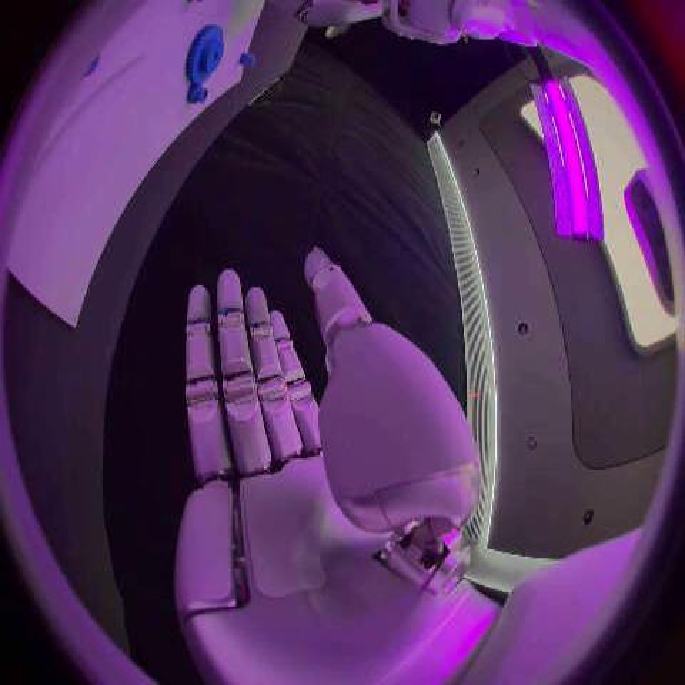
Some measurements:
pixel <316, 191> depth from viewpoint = 73 cm
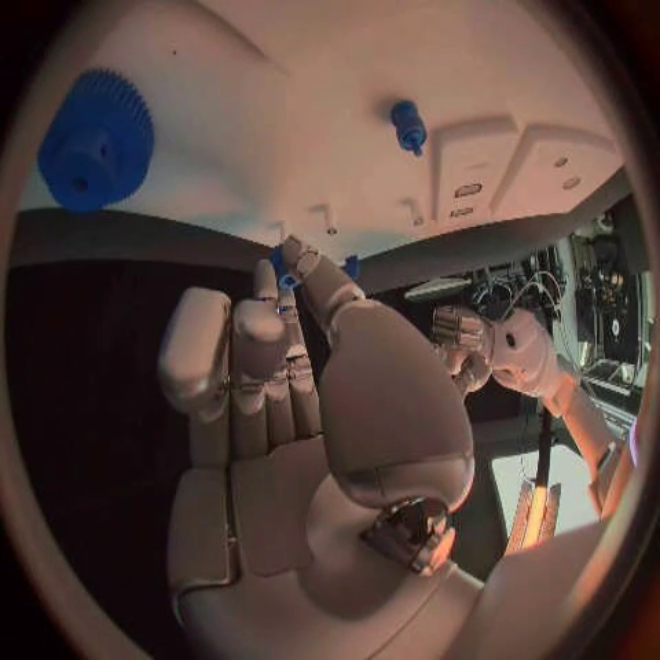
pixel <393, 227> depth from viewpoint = 18 cm
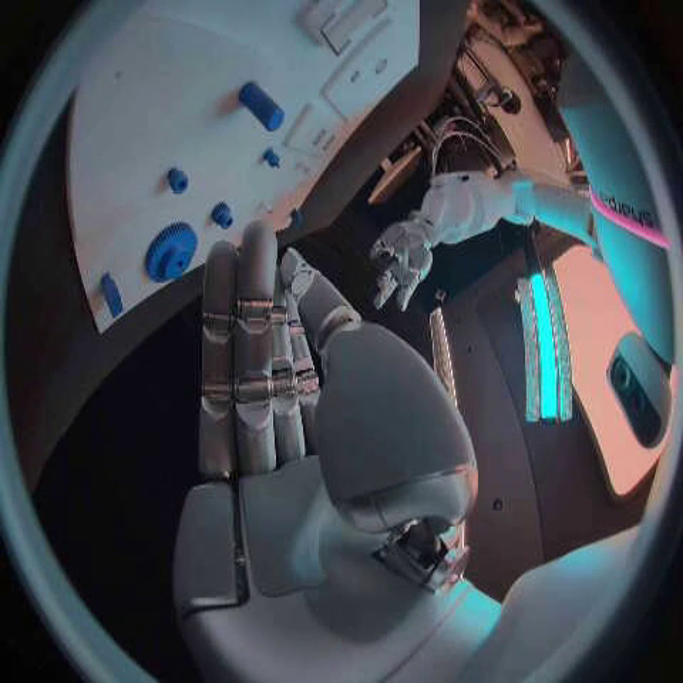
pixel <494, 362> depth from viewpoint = 151 cm
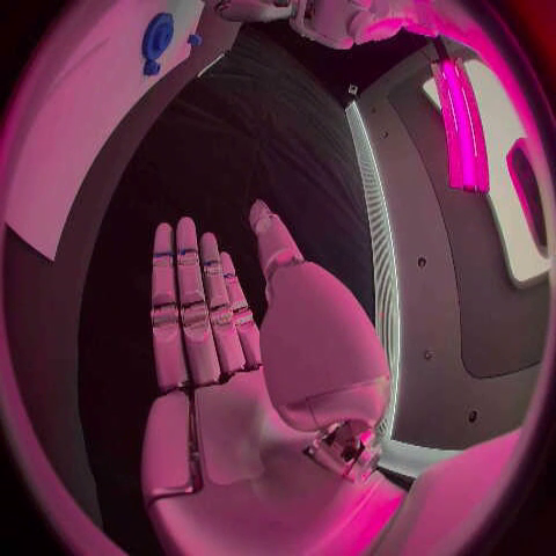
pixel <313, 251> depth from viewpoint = 81 cm
